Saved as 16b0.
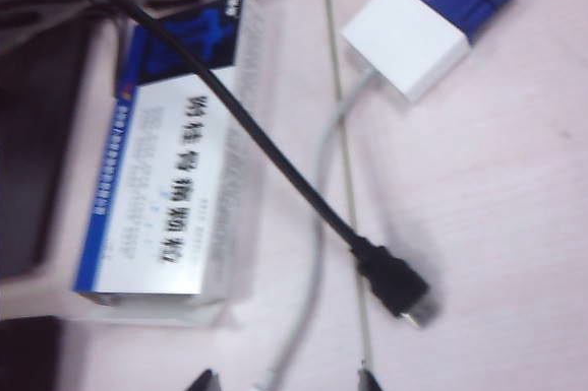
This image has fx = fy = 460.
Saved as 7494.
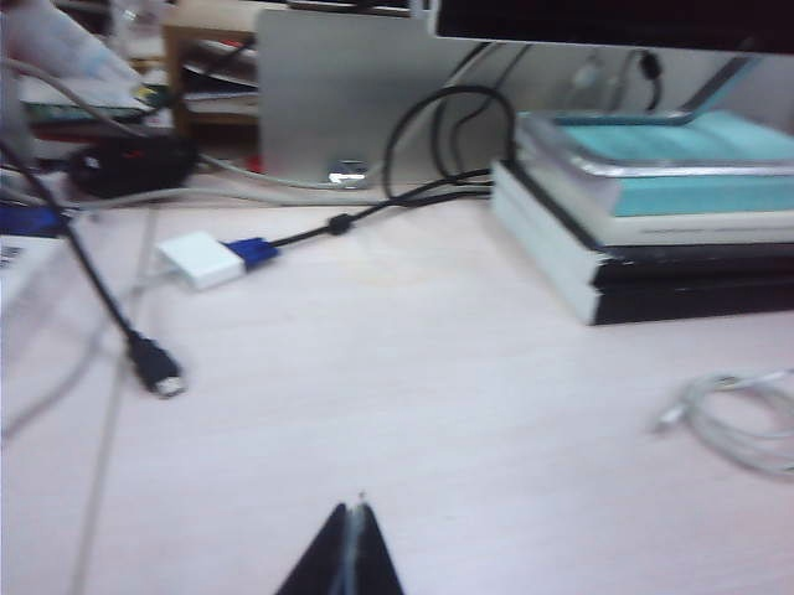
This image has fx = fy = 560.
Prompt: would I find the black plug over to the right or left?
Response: left

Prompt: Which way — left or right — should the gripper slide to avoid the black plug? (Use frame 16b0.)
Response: left

